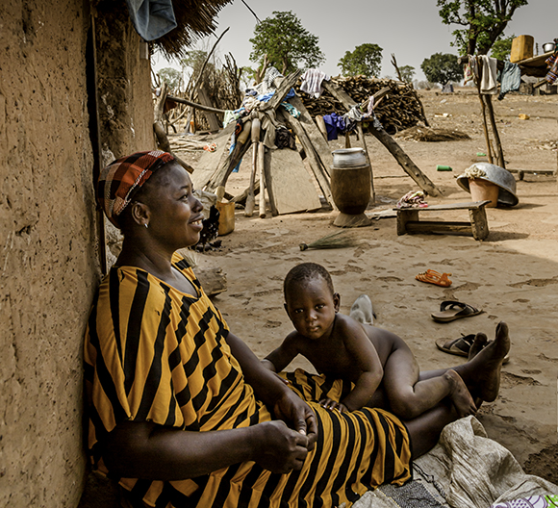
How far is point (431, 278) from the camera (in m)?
4.297
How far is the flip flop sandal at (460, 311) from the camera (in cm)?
351.0
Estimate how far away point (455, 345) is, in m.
2.932
